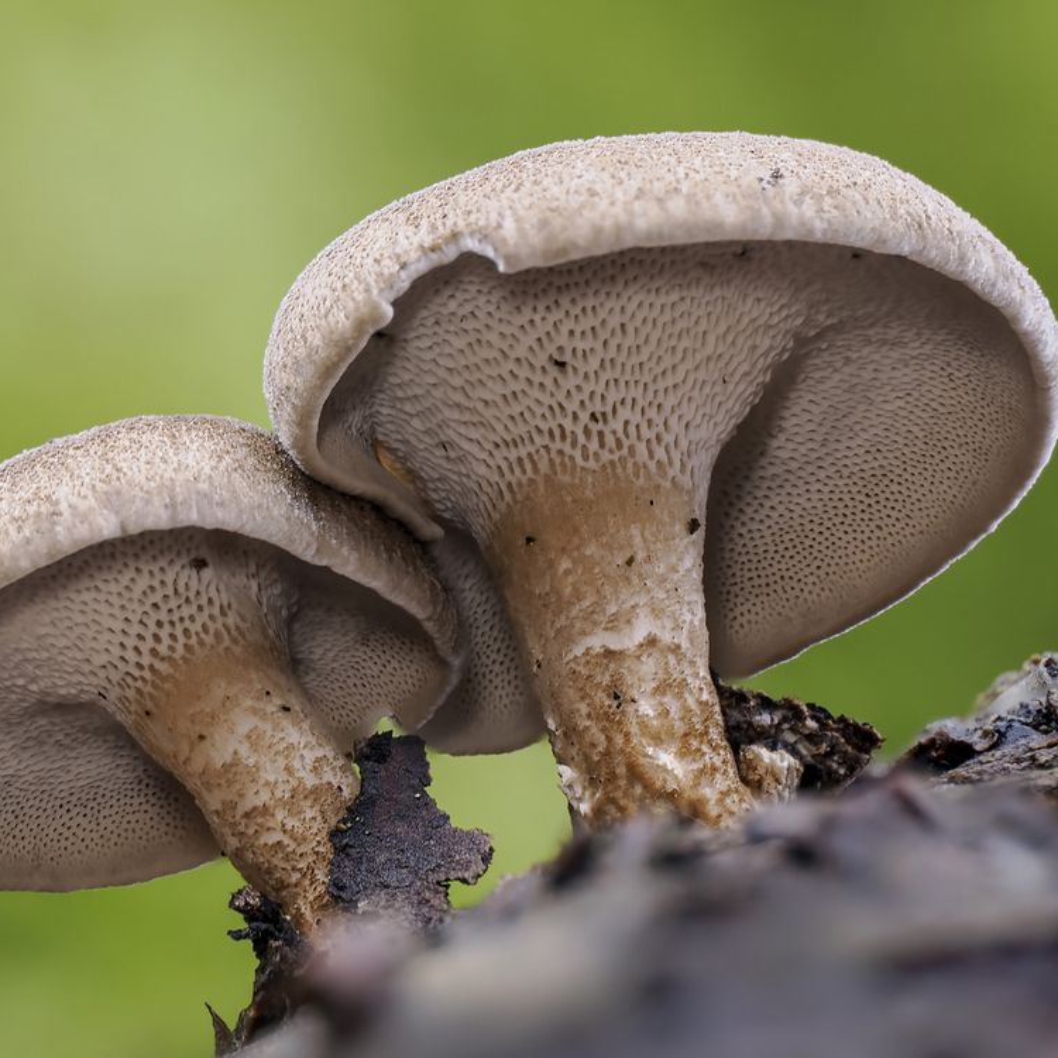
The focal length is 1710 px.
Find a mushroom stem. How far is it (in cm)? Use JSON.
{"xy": [621, 645], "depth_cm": 8.0}
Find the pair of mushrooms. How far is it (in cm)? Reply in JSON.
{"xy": [536, 481], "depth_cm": 8.1}
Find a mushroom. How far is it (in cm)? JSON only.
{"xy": [670, 421], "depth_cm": 8.1}
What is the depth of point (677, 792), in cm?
7.7
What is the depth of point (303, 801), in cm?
8.2
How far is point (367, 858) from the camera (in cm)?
7.9
